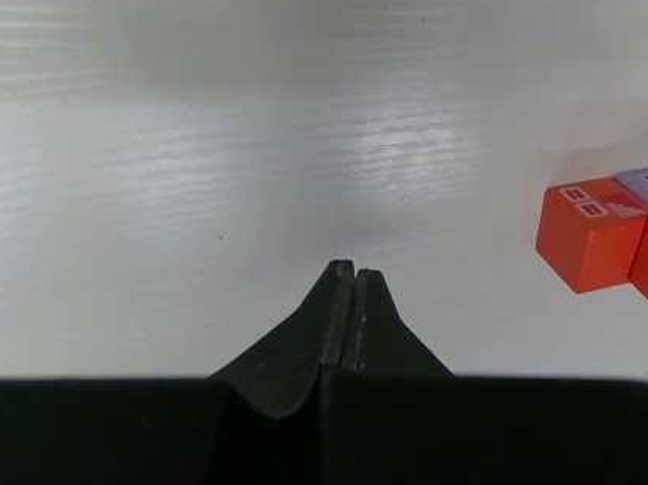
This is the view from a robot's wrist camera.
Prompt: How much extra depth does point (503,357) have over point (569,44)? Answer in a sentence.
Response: It's 81 mm farther away.

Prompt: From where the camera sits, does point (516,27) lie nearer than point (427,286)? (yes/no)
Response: yes

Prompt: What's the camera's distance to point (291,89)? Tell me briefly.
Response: Depth: 180 mm.

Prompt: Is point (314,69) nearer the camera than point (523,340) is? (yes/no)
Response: yes

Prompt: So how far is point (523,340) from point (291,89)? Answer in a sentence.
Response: The distance is about 160 mm.

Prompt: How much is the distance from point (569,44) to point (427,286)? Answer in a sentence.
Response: It's about 102 mm.

